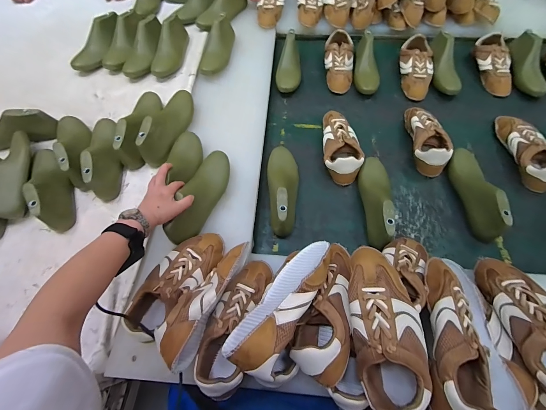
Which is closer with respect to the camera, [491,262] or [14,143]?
[491,262]

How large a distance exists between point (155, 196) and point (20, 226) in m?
0.391

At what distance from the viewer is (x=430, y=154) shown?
0.628m

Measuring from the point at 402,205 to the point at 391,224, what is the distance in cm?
14.8

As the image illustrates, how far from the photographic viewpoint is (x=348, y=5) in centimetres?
88.9

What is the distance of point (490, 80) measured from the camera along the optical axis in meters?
0.799

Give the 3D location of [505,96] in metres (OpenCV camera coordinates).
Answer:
(0.730, -0.339, 0.791)

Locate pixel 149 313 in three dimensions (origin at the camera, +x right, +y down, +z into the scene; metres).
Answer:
(-0.244, 0.215, 0.499)

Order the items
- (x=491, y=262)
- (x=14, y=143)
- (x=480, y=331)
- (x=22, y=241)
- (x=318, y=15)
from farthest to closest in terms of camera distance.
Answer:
(x=318, y=15) > (x=14, y=143) > (x=22, y=241) > (x=491, y=262) > (x=480, y=331)

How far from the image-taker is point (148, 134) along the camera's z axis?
0.616m

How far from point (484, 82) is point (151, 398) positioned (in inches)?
63.56

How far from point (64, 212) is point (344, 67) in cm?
88.9

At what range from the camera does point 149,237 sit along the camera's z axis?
0.571 metres

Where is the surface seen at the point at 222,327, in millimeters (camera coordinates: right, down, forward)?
(-86, 208, 431)

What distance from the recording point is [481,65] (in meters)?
0.825

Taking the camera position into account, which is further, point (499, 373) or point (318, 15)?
point (318, 15)

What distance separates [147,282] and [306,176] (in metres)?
0.460

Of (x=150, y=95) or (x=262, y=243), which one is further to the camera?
(x=150, y=95)

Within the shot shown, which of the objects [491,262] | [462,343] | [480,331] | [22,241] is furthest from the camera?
[22,241]

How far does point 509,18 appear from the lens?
36.45 inches

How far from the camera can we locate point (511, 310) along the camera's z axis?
1.355 feet

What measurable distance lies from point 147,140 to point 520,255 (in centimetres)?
98.3

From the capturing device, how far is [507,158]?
68.6cm
